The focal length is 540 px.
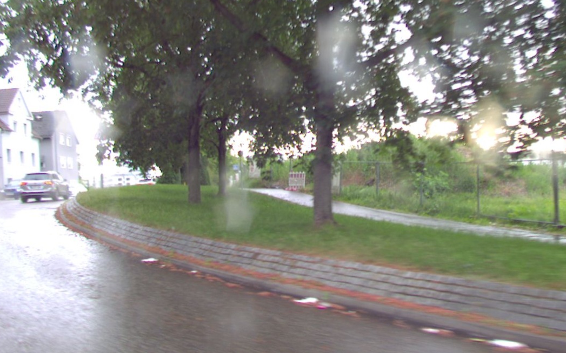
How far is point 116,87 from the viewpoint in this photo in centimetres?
2171

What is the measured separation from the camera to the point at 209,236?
9869 mm

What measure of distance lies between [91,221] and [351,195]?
14935 mm

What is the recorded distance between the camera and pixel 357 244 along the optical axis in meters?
8.13

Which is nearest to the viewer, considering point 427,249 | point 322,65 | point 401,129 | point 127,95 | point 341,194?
point 427,249

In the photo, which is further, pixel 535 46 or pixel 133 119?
pixel 133 119

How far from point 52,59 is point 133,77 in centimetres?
337

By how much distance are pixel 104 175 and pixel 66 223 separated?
16554 millimetres

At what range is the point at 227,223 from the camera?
1154 cm

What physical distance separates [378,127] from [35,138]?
52007 millimetres

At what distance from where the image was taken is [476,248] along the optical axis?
7.38 metres

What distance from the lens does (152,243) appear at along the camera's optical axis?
35.5ft

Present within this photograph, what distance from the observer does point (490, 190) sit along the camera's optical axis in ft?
74.5

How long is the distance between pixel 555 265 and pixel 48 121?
6662 centimetres

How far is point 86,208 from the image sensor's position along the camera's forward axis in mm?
17083

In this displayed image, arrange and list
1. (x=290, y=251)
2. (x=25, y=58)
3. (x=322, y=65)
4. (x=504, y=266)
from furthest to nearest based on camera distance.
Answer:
1. (x=25, y=58)
2. (x=322, y=65)
3. (x=290, y=251)
4. (x=504, y=266)

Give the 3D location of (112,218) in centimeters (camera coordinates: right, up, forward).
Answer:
(-435, -104, 1386)

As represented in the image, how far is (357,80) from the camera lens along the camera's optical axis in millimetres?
9527

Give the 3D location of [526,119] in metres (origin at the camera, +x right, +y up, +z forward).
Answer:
(3.25, 0.74, 7.14)

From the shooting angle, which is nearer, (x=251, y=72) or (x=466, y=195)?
(x=251, y=72)

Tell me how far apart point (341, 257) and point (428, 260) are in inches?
47.8

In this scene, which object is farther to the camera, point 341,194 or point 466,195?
point 341,194

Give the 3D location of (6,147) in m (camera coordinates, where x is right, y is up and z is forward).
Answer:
(-25.43, 2.60, 50.08)
